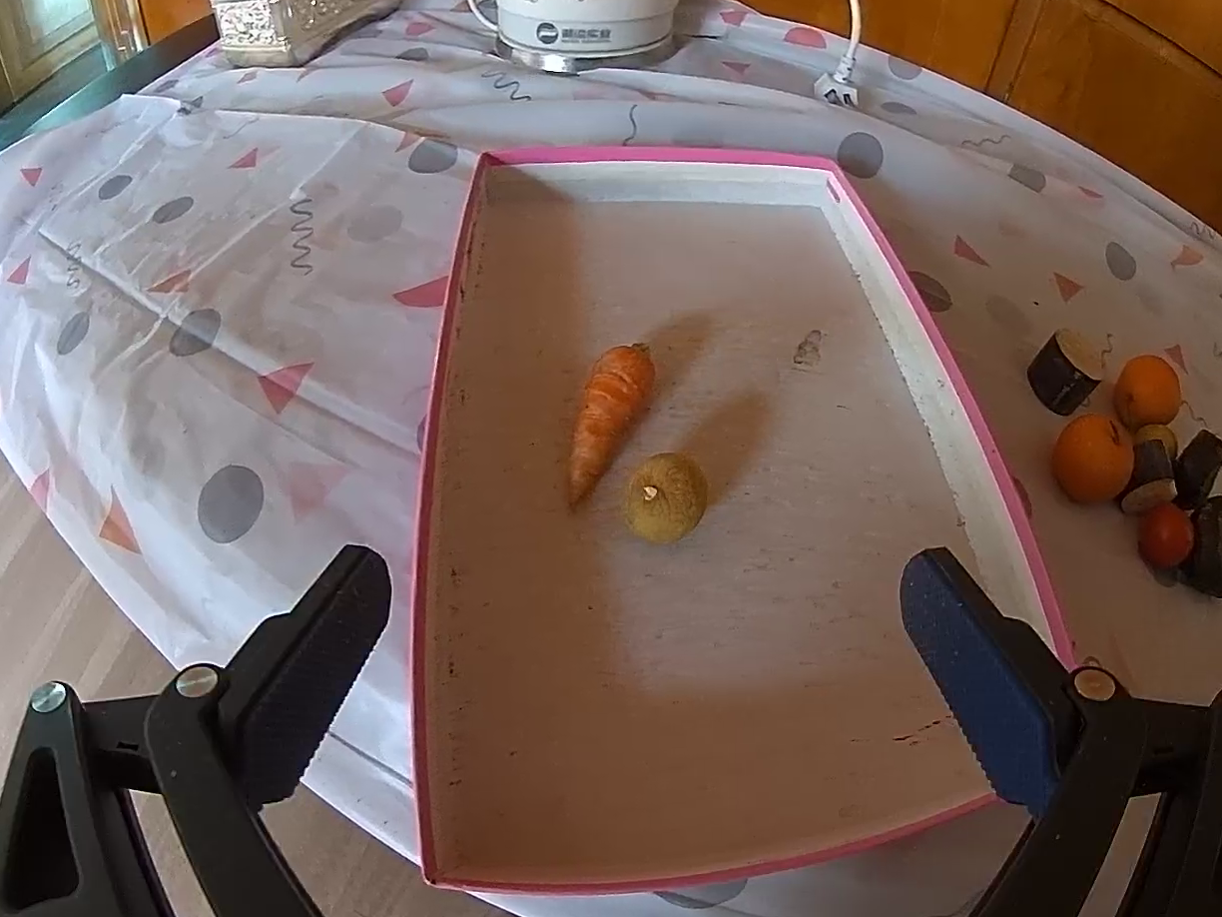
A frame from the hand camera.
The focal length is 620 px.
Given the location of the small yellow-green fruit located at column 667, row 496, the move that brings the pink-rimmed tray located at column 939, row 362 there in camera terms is 11.1 cm left, 4.1 cm down and 4.3 cm back.
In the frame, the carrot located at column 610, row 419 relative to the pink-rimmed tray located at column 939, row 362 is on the left.
